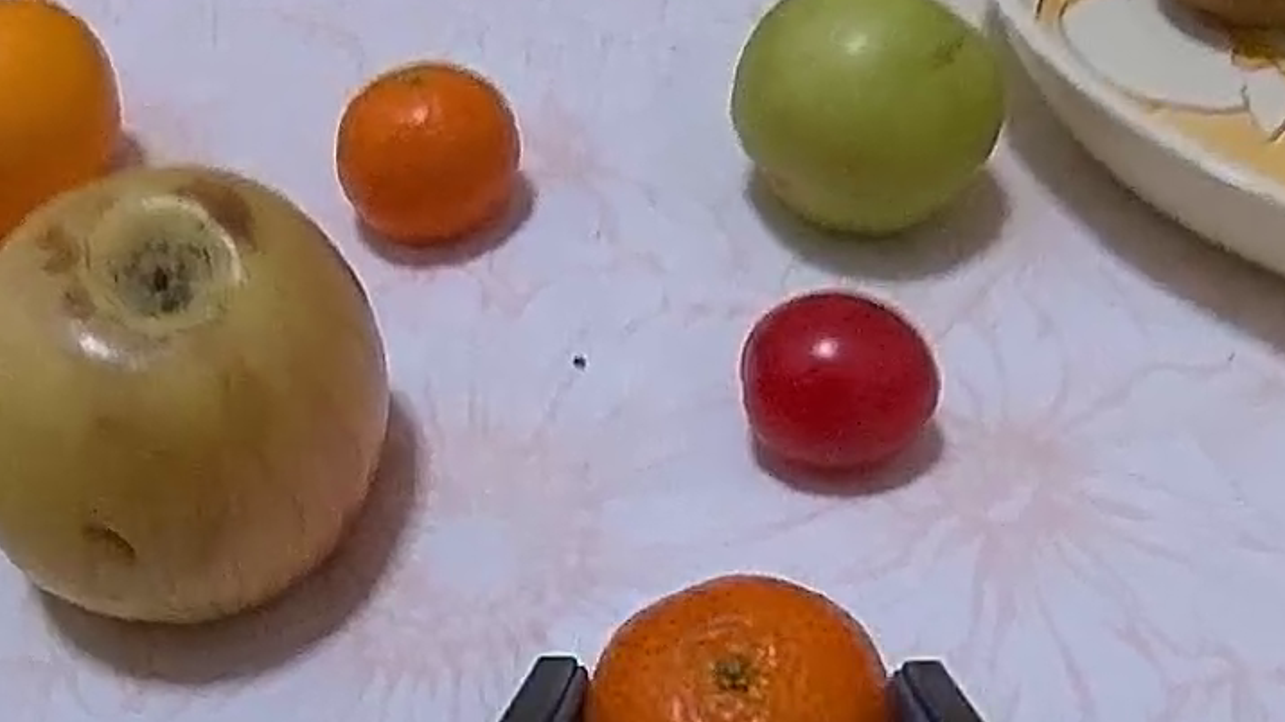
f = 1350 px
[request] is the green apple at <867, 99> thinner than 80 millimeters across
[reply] yes
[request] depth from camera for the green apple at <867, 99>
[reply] 246 millimeters
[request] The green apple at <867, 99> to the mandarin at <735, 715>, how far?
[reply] 149 millimeters
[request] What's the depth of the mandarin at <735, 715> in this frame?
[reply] 126 millimeters
